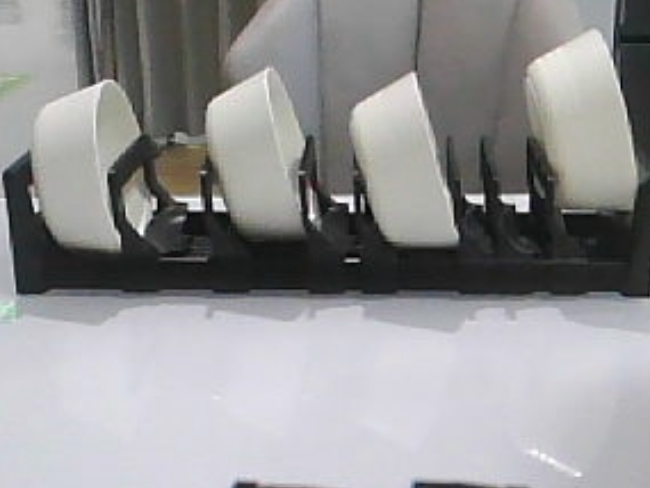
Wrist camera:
- The spot at pixel (x=425, y=44) is it farther from camera than the spot at pixel (x=334, y=411)?
- yes
- Depth estimate for the spot at pixel (x=543, y=108), please. (in centimeters)
- About 70.0 cm from the camera.
- Does the spot at pixel (x=404, y=384) appear deeper in the image than the spot at pixel (x=126, y=142)?
- no
- How far does the spot at pixel (x=614, y=90) lie from the point of view of this shot? (in centimeters)
- 67.6 cm or so.
- what is distance of the spot at pixel (x=400, y=429) to the camera
(in centimeters)
- The depth is 54.1 cm.
